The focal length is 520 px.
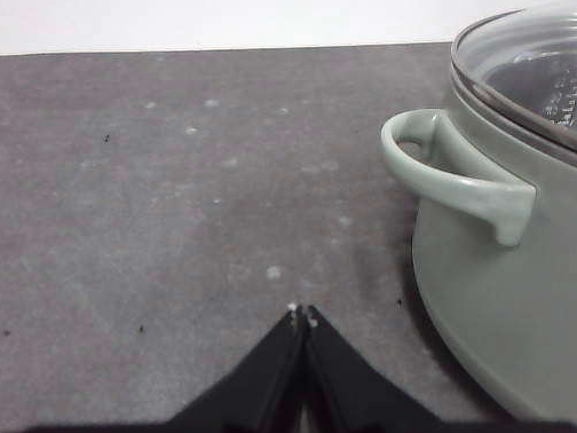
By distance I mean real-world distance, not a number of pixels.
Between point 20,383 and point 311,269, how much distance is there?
171 mm

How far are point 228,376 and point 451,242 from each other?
156mm

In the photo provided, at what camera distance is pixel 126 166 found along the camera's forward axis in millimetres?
449

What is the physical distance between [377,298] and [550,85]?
156 millimetres

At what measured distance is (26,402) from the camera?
0.836 ft

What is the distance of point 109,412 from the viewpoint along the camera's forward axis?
0.815ft

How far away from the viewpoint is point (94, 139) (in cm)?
49.7

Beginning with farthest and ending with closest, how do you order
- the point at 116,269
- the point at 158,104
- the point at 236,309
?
the point at 158,104 > the point at 116,269 > the point at 236,309

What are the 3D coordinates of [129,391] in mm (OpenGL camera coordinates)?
(-78, -86, -258)

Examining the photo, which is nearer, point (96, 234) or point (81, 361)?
point (81, 361)

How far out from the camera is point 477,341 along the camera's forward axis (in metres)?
0.219

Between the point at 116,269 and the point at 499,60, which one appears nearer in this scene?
the point at 499,60

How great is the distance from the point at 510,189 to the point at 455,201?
0.018 metres

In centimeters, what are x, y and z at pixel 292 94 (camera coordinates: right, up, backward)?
(0.5, 13.8, -58.6)

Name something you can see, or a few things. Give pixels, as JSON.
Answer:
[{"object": "side handle", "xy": [450, 167]}]

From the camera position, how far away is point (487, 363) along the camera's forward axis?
0.218 m

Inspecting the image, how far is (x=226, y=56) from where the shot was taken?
70.4 cm

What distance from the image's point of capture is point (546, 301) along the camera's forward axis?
18.2cm
